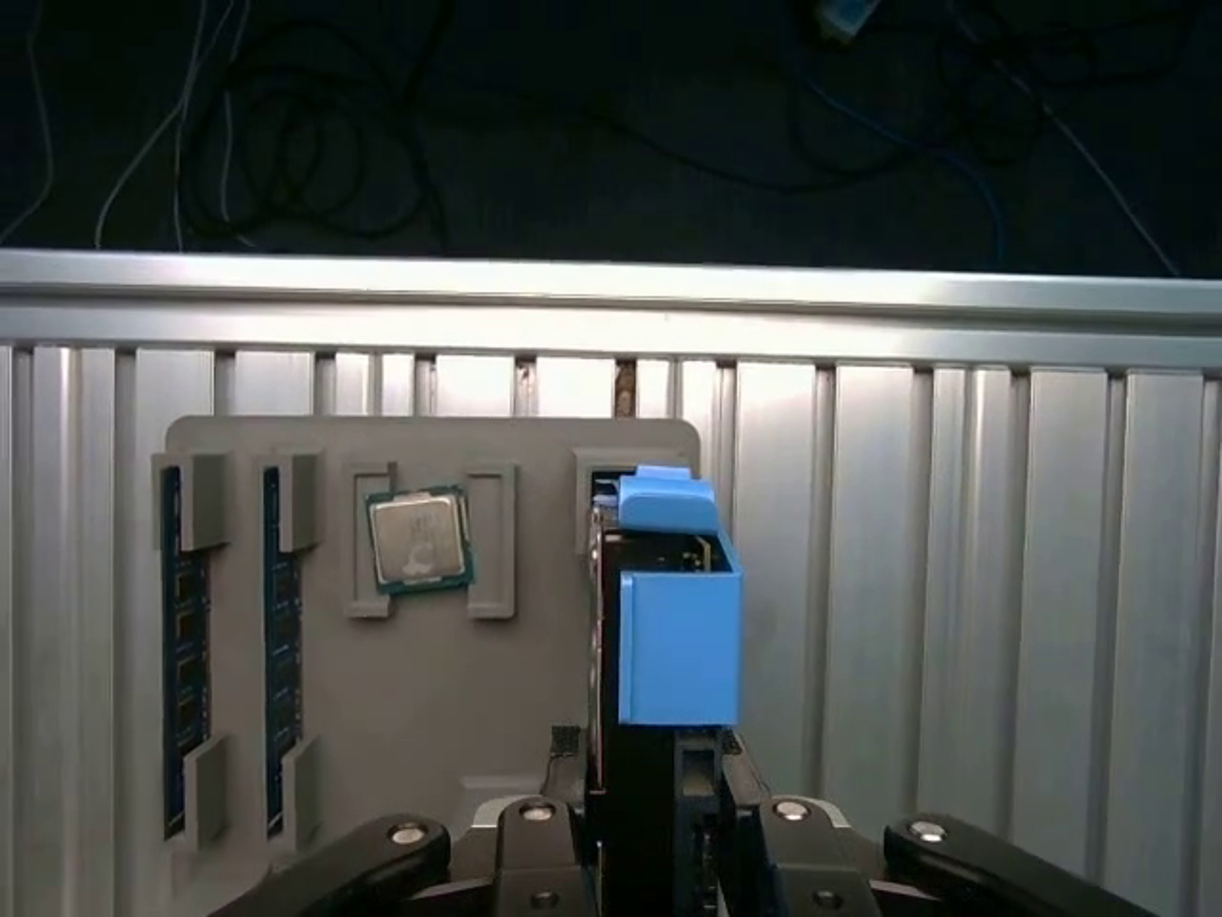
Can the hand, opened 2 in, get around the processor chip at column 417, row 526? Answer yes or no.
Yes.
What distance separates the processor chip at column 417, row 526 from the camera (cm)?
~28.1 cm.
